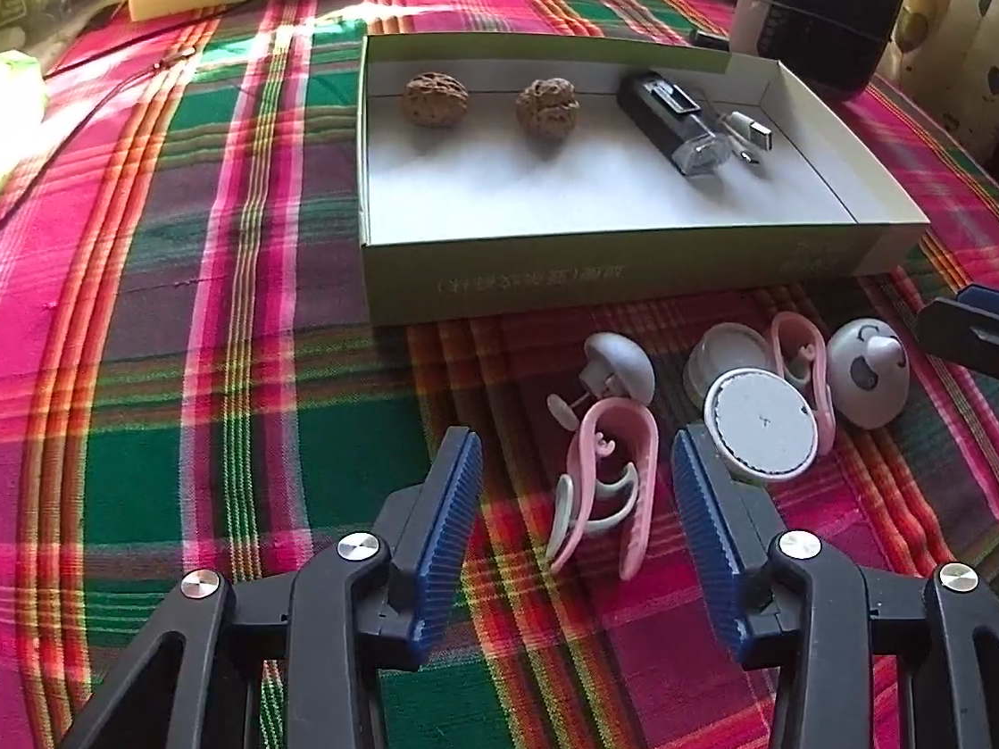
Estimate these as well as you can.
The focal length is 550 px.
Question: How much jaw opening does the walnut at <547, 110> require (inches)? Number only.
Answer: 1.1

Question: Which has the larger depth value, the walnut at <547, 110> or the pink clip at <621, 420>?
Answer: walnut

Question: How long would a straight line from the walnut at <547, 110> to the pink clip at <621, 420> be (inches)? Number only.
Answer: 5.6

